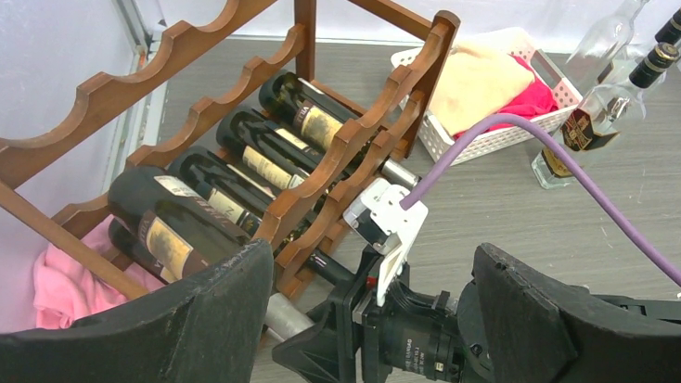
- Which sideways direction should the gripper take to line up with the wine rack at 16,157?
= left
- Relative to the wine rack at 16,157, where is the green wine bottle at 188,236 along the camera's left/right, up/down and forward/back axes? Use inches.
= right 4.3, then down 2.6, then forward 2.2
